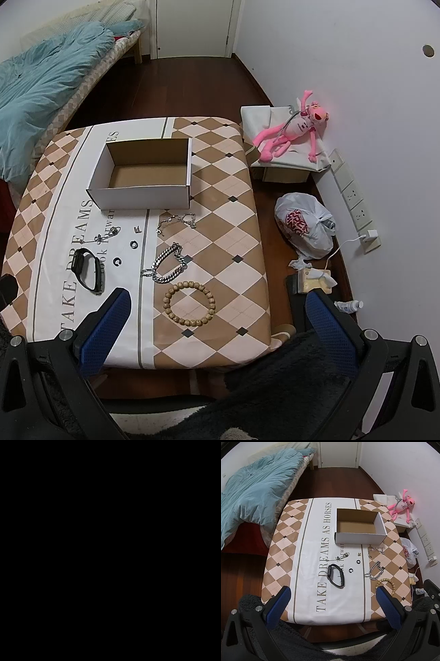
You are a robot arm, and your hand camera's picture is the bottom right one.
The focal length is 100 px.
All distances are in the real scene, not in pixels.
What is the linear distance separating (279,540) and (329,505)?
29.1 cm

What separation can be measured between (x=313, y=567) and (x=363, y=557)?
0.180m

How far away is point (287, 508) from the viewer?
0.483 metres

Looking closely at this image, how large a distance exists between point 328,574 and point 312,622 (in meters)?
0.165

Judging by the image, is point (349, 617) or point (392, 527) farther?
point (392, 527)

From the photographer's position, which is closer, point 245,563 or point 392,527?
point 392,527

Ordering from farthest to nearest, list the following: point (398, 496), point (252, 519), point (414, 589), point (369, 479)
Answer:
1. point (369, 479)
2. point (398, 496)
3. point (414, 589)
4. point (252, 519)

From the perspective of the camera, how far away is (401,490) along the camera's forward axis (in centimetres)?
78.5

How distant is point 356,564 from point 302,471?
1154mm

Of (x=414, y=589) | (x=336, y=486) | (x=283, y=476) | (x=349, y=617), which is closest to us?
(x=349, y=617)

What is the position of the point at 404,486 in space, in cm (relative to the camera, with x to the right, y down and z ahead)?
(76.2, -68.9, 70.8)

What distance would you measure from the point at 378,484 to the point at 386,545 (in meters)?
1.442

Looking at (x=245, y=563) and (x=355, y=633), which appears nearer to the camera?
(x=355, y=633)

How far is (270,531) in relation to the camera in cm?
45.9

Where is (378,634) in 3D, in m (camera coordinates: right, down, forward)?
(0.177, 0.305, 0.260)

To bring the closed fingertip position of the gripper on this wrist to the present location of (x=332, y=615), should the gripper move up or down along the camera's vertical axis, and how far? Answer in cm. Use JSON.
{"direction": "down", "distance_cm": 15.5}

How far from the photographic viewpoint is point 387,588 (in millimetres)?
300

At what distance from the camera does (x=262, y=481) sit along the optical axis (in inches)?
16.05

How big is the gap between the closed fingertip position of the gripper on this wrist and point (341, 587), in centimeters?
19.9

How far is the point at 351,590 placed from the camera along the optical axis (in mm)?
305

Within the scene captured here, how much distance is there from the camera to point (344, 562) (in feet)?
1.147

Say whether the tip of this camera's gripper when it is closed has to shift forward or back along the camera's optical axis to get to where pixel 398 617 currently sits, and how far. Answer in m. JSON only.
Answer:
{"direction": "back", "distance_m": 0.073}

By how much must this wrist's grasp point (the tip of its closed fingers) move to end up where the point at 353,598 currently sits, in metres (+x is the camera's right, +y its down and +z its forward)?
(0.070, 0.105, 0.166)

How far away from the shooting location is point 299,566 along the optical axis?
34.4cm

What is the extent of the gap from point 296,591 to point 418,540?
102.4 cm

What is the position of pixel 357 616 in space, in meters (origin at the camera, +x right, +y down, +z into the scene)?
(0.084, 0.201, 0.267)

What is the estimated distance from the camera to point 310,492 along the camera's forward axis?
1.277 m
